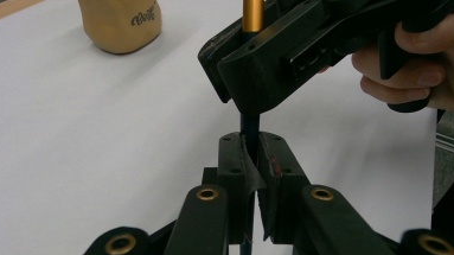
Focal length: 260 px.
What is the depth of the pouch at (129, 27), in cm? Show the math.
Actual span ≈ 8.2 cm
Edges: (83, 27), (161, 27)
Span in pixels = 161 - 83 = 78 px
Depth = focal length * actual span / span in pixels = 260 * 8.2 / 78 = 27.3 cm
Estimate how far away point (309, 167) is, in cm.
20.2
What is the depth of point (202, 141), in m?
0.214
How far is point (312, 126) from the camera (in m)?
0.229
